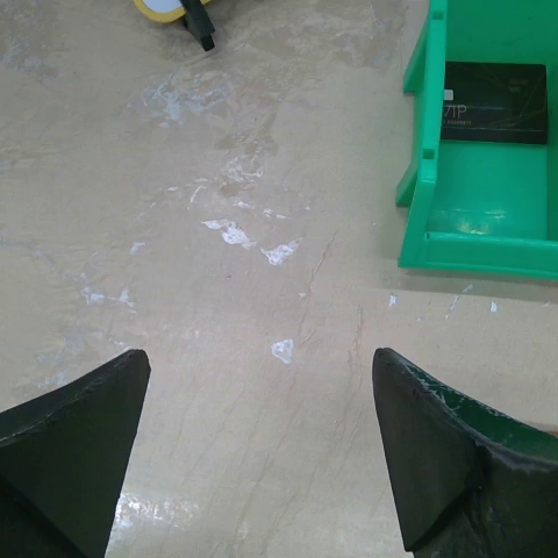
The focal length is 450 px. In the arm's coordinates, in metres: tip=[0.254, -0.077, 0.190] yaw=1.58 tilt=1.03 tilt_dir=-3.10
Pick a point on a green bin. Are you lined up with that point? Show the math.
Green bin: at (495, 208)
Going straight down, the gripper lands at: (284, 366)
Gap right in the picture ≈ 0.155 m
Gap up in the picture ≈ 0.112 m
Picture right, in the arm's axes = (cos(yaw), sin(yaw)) = (cos(1.58), sin(1.58)) = (-0.009, 1.000)
Picture up, in the arm's axes = (-sin(yaw), cos(yaw)) = (-1.000, -0.009)
Move = gap right * picture right + gap up * picture up = 0.155 * (-0.009, 1.000) + 0.112 * (-1.000, -0.009) = (-0.113, 0.154) m
New position = tip + move = (0.254, -0.077) + (-0.113, 0.154) = (0.141, 0.077) m
Length of the move = sqrt((-0.113)^2 + 0.154^2) = 0.191 m
Lined up (within 0.02 m)? 0.191 >= 0.02, so no
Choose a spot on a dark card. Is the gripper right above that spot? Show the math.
Dark card: at (493, 101)
Going straight down, the gripper lands at: (284, 366)
Gap right in the picture ≈ 0.158 m
Gap up in the picture ≈ 0.193 m
Picture right, in the arm's axes = (cos(yaw), sin(yaw)) = (cos(1.58), sin(1.58)) = (-0.009, 1.000)
Picture up, in the arm's axes = (-sin(yaw), cos(yaw)) = (-1.000, -0.009)
Move = gap right * picture right + gap up * picture up = 0.158 * (-0.009, 1.000) + 0.193 * (-1.000, -0.009) = (-0.194, 0.156) m
New position = tip + move = (0.254, -0.077) + (-0.194, 0.156) = (0.060, 0.079) m
Length of the move = sqrt((-0.194)^2 + 0.156^2) = 0.249 m
Lined up (within 0.02 m)? 0.249 >= 0.02, so no
